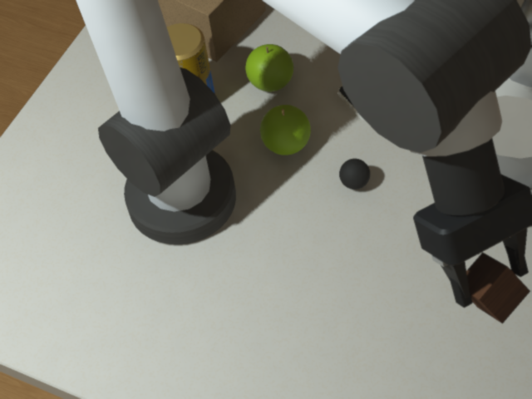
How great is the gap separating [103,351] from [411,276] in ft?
1.249

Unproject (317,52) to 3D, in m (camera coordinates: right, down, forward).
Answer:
(0.073, -0.207, 1.617)

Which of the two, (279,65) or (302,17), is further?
(279,65)

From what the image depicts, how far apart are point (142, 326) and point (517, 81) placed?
1.724 feet

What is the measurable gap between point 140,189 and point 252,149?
0.201m

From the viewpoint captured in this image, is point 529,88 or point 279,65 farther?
point 279,65

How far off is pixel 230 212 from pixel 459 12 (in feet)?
2.025

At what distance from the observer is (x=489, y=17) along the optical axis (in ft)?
2.947

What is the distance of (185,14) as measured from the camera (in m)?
1.582

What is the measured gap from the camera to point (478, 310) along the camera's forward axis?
53.20 inches

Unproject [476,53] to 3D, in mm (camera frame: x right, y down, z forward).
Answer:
(164, -114, 892)

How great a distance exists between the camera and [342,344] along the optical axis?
134.1cm

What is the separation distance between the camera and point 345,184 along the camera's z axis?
1454 millimetres

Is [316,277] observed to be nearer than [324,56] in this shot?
Yes

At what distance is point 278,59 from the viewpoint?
1539mm

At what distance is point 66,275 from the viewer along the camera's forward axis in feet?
4.702

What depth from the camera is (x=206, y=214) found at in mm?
1426
